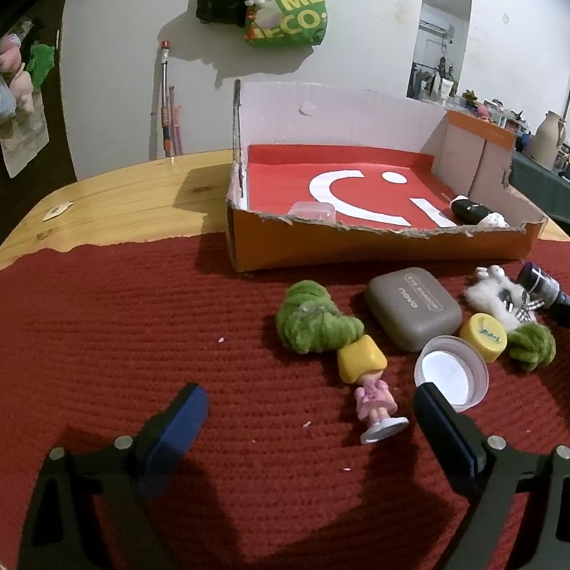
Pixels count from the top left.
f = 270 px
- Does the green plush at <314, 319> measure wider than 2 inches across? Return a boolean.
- False
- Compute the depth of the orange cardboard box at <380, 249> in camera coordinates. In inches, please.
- 6.4 inches.
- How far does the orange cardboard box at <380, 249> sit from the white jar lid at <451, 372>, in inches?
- 3.3 inches.
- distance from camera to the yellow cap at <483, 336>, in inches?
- 5.3 inches.
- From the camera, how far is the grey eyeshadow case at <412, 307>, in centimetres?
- 13.9 centimetres.
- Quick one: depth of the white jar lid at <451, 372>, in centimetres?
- 13.2 centimetres.
